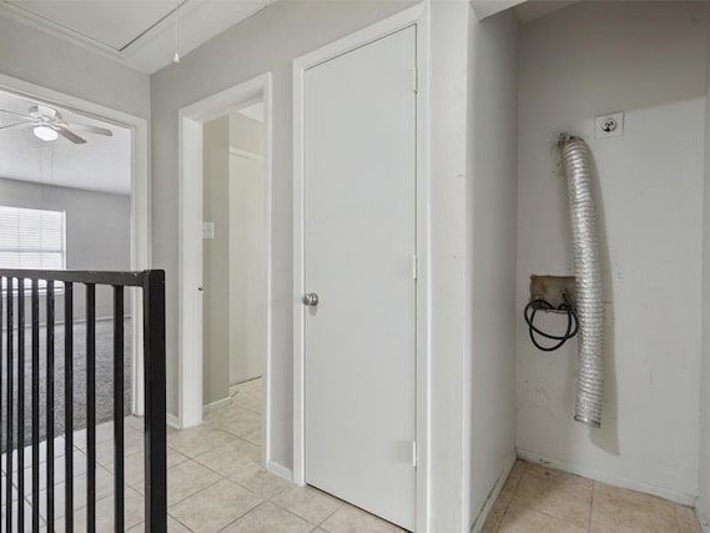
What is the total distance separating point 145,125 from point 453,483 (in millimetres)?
2924

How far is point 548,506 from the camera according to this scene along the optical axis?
1.68 metres

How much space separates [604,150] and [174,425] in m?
3.07

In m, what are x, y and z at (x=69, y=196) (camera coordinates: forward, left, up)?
(6.76, 5.03, 1.23)

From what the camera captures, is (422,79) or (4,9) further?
(4,9)

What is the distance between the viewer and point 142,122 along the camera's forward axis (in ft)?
8.90

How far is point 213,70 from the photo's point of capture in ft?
7.63

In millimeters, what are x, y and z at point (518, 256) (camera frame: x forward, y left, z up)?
(2081, -921, 56)

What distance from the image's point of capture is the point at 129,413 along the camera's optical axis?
2834mm

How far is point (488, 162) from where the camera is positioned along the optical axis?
1593 millimetres

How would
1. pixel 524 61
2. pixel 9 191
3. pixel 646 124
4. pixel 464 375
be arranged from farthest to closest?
pixel 9 191 → pixel 524 61 → pixel 646 124 → pixel 464 375

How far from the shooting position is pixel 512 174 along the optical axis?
1.96 meters

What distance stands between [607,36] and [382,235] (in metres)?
1.55

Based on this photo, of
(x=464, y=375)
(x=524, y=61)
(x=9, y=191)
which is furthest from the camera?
(x=9, y=191)

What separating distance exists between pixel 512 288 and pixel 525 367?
0.47 meters

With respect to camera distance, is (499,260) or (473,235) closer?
(473,235)

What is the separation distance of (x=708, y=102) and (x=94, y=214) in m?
8.35

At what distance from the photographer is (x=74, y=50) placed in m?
2.41

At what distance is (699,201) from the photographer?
162 cm

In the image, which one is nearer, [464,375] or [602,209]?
[464,375]

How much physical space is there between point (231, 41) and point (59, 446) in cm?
265

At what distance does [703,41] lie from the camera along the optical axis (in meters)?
1.62

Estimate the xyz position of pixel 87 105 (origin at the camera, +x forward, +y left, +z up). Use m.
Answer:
(2.46, 1.71, 1.03)
